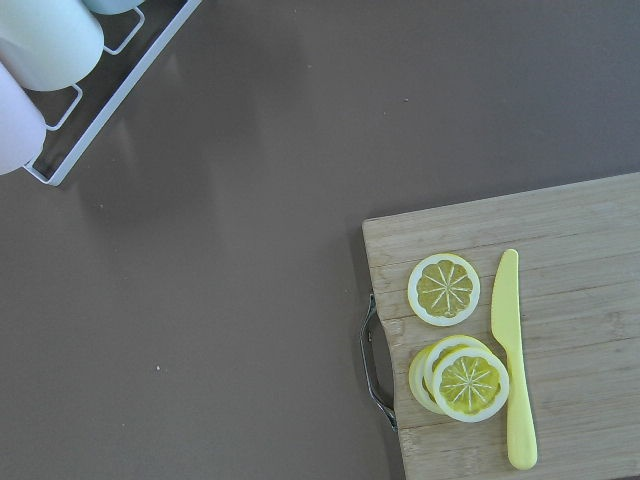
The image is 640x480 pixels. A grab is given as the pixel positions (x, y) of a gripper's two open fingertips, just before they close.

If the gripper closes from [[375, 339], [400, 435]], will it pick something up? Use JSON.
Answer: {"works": false, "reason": "misses"}

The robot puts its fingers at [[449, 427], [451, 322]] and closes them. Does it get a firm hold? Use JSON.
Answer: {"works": true}

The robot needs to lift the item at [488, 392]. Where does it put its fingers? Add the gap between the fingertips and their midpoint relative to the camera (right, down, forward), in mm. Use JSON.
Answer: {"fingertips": [[456, 325], [457, 424]], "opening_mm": 79, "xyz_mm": [110, 106, 373]}

